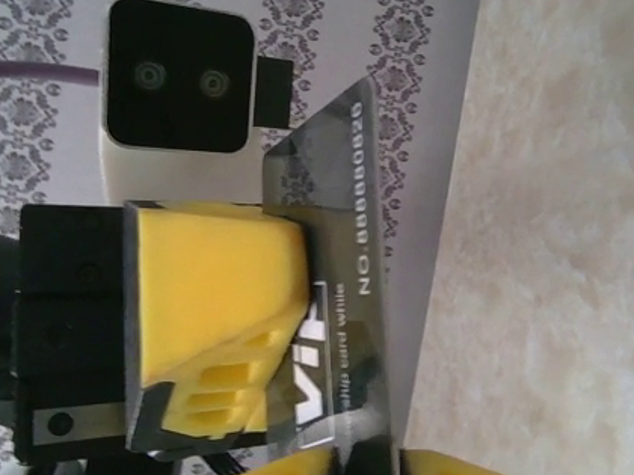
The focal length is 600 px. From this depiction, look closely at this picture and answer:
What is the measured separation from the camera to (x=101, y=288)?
173mm

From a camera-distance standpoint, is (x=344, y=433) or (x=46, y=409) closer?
(x=344, y=433)

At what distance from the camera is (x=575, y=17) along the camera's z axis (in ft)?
1.441

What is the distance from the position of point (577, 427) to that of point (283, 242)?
0.327 metres

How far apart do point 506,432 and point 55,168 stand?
53.2cm

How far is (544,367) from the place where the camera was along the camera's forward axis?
0.408 meters

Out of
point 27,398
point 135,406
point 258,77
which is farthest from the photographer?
point 258,77

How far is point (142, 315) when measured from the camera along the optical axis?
10.7 cm

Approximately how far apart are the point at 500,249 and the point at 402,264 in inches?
9.25

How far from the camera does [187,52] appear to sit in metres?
0.178

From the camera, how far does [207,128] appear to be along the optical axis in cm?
18.3

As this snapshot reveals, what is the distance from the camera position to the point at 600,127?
384mm

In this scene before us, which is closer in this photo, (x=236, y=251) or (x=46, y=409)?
(x=236, y=251)

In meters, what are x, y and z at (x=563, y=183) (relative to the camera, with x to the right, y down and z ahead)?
(0.180, -0.040, 0.421)

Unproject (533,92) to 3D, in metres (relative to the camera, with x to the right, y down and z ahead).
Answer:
(0.183, -0.123, 0.491)

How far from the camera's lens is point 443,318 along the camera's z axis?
0.619m

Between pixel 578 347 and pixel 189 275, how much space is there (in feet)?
1.091

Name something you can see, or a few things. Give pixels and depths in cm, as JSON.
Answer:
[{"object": "dark grey credit card", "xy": [341, 225], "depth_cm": 9.0}]
